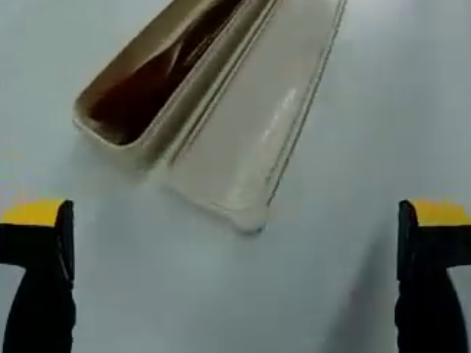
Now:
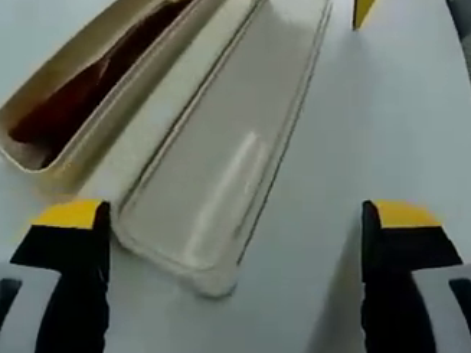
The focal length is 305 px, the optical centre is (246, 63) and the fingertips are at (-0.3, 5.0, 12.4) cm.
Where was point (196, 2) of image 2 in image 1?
out of view
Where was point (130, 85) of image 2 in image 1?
[201, 73]
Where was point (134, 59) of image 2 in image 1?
[205, 49]
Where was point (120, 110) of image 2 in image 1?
[192, 92]
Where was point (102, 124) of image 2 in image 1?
[178, 107]
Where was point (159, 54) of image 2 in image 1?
[223, 42]
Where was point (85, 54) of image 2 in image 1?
[155, 42]
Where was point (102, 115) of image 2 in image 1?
[178, 99]
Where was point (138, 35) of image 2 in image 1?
[203, 25]
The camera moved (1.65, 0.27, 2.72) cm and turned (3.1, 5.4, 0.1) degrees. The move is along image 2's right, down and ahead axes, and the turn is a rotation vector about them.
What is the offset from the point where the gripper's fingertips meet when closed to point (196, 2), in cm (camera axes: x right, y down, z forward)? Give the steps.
In image 1: out of view, so can't triangulate
Depth ≈ 19.6 cm
Right of the camera ≈ -3.3 cm
Down from the camera ≈ -4.1 cm
From the fingertips = (right, down, depth) − fingertips = (-3.3, -4.1, 19.6) − (-0.3, 5.0, 12.4) = (-3.0, -9.1, 7.2) cm
Would closing now pinch that exact spot? no
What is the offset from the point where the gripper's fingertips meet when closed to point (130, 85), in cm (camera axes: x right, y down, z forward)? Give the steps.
In image 1: (201, 73)
Lens distortion: too large to triangulate
Depth ≈ 15.0 cm
Right of the camera ≈ -6.0 cm
Down from the camera ≈ 1.1 cm
From the fingertips = (right, down, depth) − fingertips = (-6.0, 1.1, 15.0) − (-0.3, 5.0, 12.4) = (-5.7, -3.9, 2.6) cm
Would closing now pinch that exact spot? no
